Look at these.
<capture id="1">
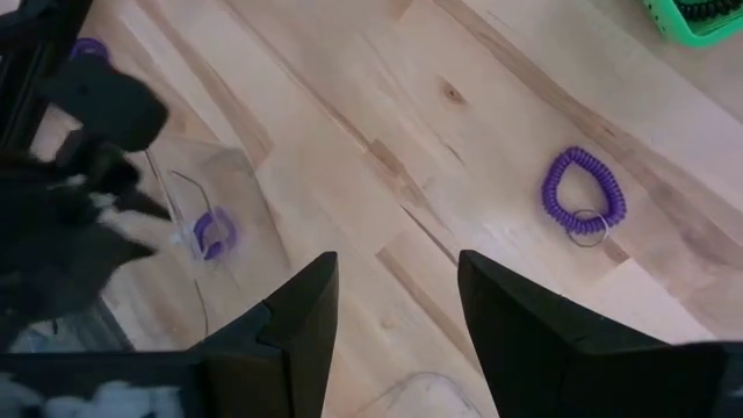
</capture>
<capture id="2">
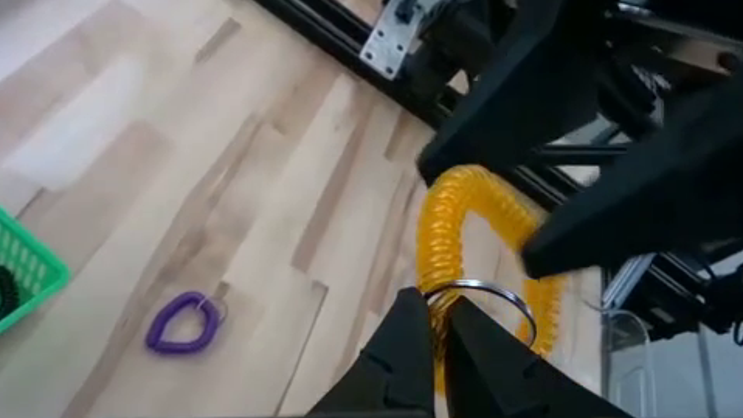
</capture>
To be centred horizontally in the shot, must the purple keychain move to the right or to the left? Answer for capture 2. right
